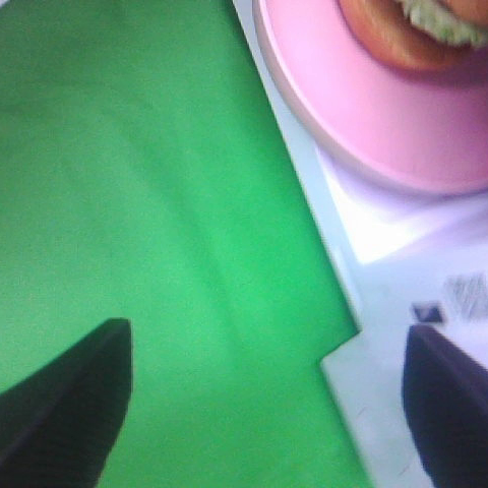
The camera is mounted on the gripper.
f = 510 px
The gripper's remaining advance to be level with the plate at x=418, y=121 is 8 in.
Horizontally, the plate is offset from the gripper to the right.
